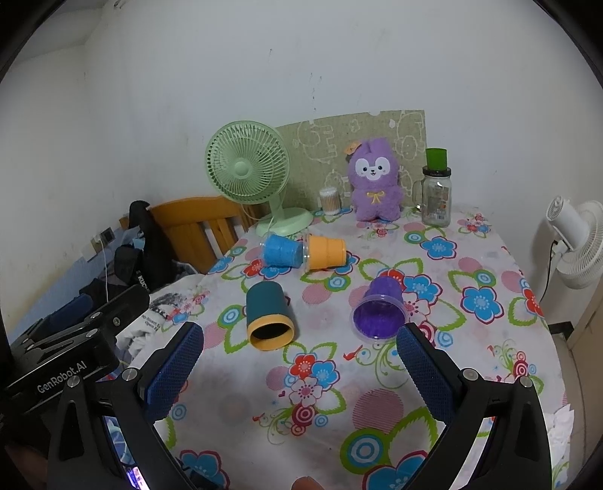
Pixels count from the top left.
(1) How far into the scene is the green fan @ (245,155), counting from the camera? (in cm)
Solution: around 48.1 cm
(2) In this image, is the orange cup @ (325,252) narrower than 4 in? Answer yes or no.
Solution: yes
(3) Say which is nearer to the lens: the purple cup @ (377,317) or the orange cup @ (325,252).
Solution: the purple cup
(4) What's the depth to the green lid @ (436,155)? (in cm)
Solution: around 41.3 cm
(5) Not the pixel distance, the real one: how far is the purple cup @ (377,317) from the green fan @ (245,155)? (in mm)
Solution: around 428 mm
